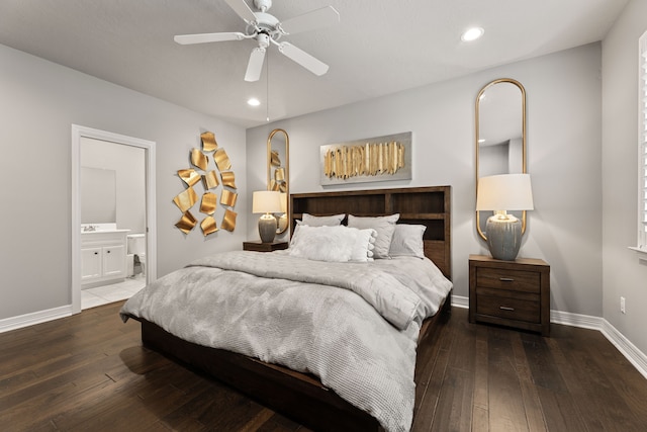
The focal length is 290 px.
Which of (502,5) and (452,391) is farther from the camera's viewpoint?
(502,5)

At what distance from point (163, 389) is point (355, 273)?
1389 millimetres

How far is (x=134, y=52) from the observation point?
9.05 feet

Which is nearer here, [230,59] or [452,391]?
[452,391]

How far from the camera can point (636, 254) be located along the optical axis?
2.07m

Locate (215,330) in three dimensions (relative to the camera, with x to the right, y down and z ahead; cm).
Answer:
(-67, 71, 178)

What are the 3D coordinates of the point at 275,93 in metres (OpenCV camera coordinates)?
(-0.62, -1.57, 3.69)

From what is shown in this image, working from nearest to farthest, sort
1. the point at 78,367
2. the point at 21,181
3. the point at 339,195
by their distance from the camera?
the point at 78,367 → the point at 21,181 → the point at 339,195

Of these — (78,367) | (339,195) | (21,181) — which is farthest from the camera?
(339,195)

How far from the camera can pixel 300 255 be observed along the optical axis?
2.94m

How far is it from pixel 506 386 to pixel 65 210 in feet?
13.9

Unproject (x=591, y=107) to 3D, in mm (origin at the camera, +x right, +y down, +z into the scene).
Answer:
(2504, -1009, 2672)

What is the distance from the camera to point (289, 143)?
15.3ft

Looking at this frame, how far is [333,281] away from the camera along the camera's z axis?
1.77 metres

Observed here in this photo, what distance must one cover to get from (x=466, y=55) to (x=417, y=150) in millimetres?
1099

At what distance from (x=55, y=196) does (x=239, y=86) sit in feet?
7.54

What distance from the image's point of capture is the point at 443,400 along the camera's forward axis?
1640 millimetres

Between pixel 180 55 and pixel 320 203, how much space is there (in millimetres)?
2463

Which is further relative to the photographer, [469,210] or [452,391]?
[469,210]

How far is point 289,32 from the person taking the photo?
2.04 m

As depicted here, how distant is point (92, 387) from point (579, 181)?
4.22m

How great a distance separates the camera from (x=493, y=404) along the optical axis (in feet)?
5.26

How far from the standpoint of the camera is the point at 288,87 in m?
3.52
